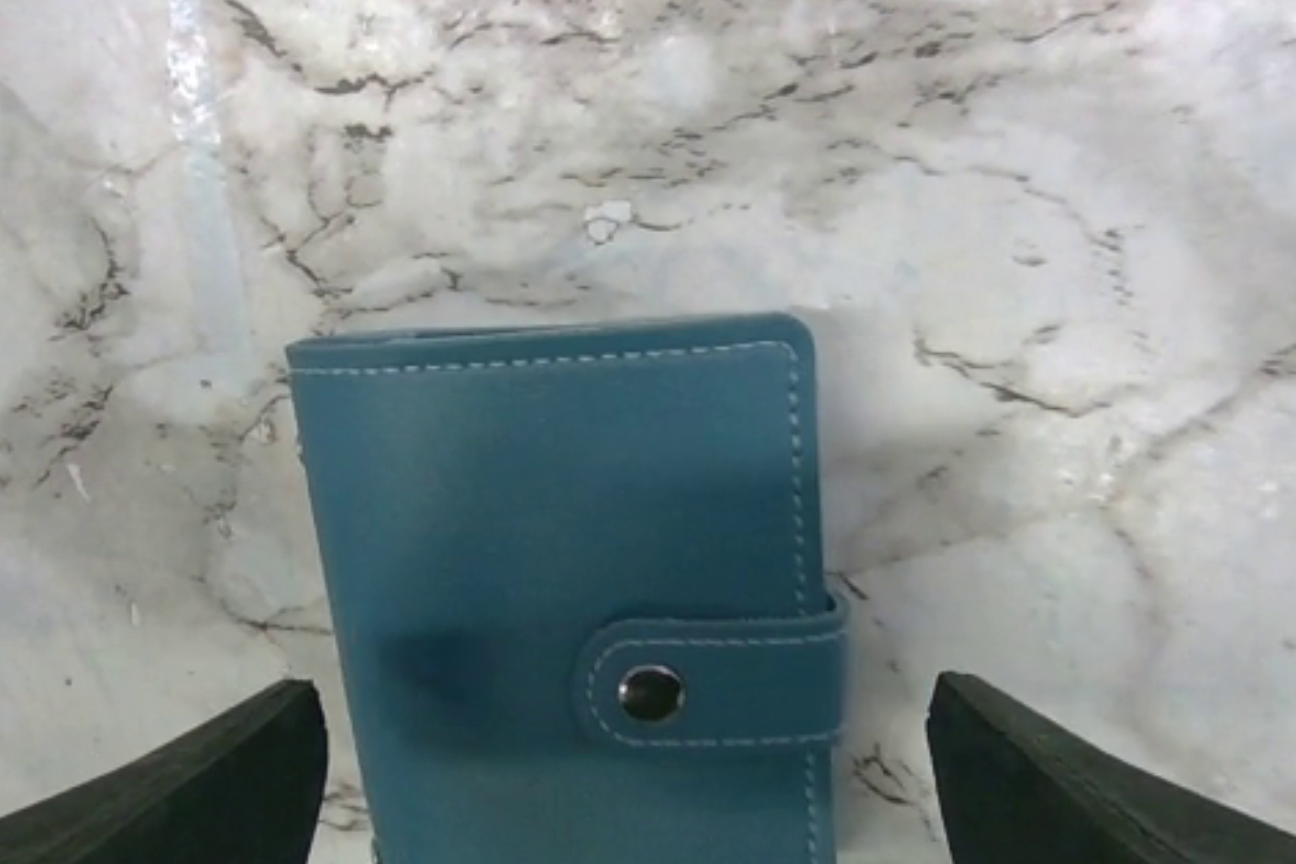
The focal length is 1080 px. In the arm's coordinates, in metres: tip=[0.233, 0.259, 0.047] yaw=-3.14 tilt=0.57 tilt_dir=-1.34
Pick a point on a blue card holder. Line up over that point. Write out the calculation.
Blue card holder: pixel (590, 623)
Going straight down, the gripper lands at: (631, 685)
Error right in the picture ≈ -0.006 m
Error up in the picture ≈ 0.008 m
Picture right, in the arm's axes = (cos(yaw), sin(yaw)) = (cos(-3.14), sin(-3.14)) = (-1.000, -0.002)
Picture up, in the arm's axes = (-sin(yaw), cos(yaw)) = (0.002, -1.000)
Move = error right × picture right + error up × picture up = -0.006 × (-1.000, -0.002) + 0.008 × (0.002, -1.000) = (0.006, -0.008) m
New position = tip + move = (0.233, 0.259) + (0.006, -0.008) = (0.239, 0.251) m
Length of the move = √(0.006² + (-0.008)²) = 0.010 m
Lined up to begin with (within 0.02 m)? 0.010 < 0.02, so yes
